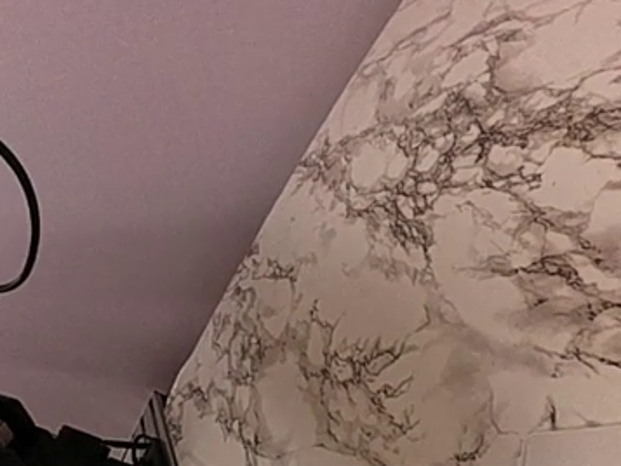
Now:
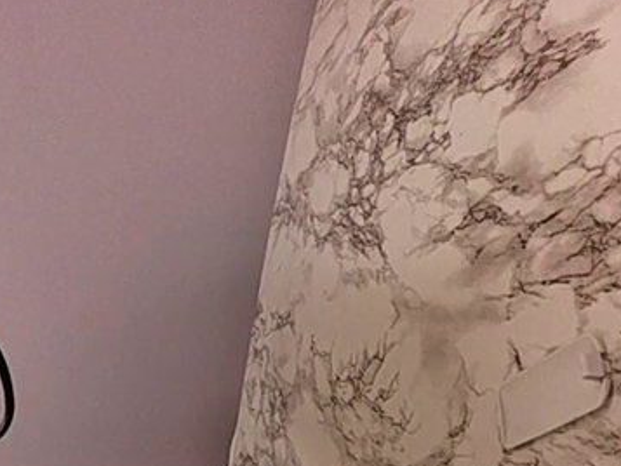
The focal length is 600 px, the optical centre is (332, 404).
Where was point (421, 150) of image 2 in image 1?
[503, 177]
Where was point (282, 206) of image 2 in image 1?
[313, 159]
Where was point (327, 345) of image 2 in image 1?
[332, 317]
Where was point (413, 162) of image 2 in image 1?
[489, 184]
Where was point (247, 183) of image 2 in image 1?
[282, 123]
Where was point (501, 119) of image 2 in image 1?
[604, 190]
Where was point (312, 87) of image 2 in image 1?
[386, 58]
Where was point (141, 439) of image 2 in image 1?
[93, 336]
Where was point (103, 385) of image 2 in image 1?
[73, 271]
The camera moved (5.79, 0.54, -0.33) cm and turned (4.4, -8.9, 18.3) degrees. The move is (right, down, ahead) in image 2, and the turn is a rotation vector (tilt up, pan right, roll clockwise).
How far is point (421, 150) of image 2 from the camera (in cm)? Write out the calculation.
In image 1: (503, 177)
Lens distortion: too large to triangulate
Estimated depth ≈ 33.9 cm
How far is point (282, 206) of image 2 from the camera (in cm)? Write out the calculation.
In image 1: (313, 159)
Lens distortion: too large to triangulate
Estimated depth ≈ 66.1 cm
